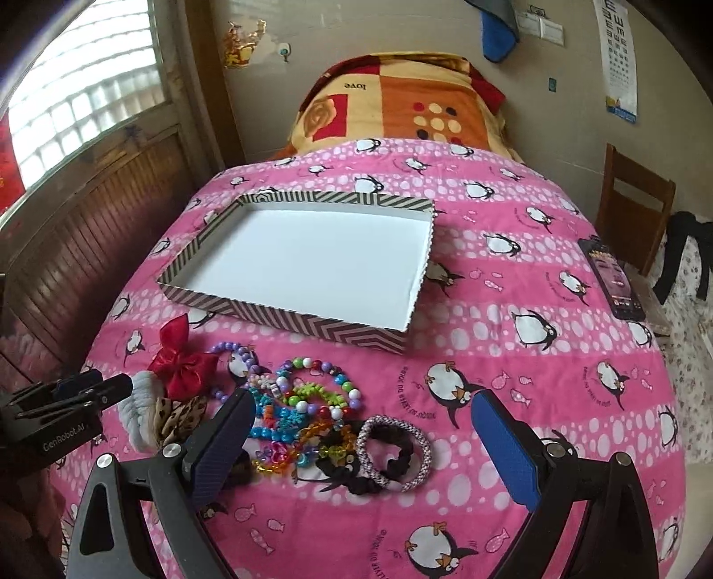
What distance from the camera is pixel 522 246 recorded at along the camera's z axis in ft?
1.07

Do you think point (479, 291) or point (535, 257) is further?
point (535, 257)

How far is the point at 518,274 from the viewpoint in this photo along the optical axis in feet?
0.97

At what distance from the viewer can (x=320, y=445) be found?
0.631ft

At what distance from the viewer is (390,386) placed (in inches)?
8.87

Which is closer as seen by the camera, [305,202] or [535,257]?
[535,257]

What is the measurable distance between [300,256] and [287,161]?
1.138 ft

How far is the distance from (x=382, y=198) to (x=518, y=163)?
0.38 meters

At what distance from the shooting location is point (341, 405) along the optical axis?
211 millimetres

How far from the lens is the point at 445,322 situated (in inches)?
10.32

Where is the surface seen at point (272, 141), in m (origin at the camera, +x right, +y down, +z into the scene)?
(-0.294, -0.589, 0.761)

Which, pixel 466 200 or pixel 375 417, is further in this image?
pixel 466 200

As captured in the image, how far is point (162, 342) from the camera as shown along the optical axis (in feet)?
0.82

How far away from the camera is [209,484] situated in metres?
0.07

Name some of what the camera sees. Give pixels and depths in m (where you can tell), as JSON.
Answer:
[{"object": "phone", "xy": [611, 279]}, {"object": "red bow", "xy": [181, 356], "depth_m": 0.236}, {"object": "wooden chair", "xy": [633, 214]}, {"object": "shallow striped box", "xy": [285, 312], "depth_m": 0.238}, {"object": "patterned pillow", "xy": [397, 112], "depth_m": 0.509}, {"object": "woven scrunchie", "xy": [395, 450], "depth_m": 0.191}]

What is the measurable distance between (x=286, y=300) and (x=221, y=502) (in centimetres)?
21.6

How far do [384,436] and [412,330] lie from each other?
10.6 cm

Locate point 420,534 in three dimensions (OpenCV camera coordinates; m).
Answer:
(0.043, 0.154, 0.146)
